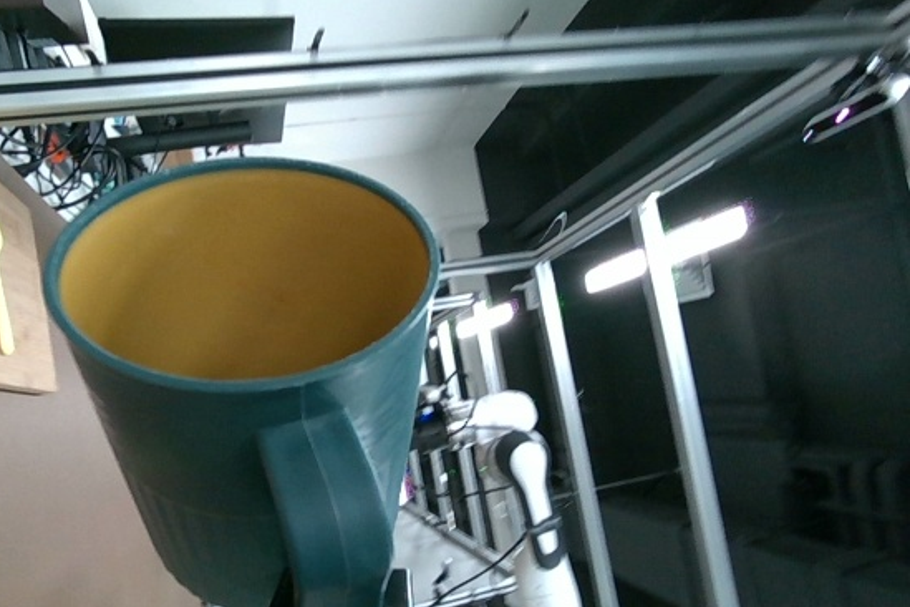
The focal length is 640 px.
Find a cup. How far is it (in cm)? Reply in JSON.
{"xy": [241, 301], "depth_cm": 16.8}
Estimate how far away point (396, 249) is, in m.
0.152
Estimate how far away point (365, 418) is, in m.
0.122
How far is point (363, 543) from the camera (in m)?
0.109
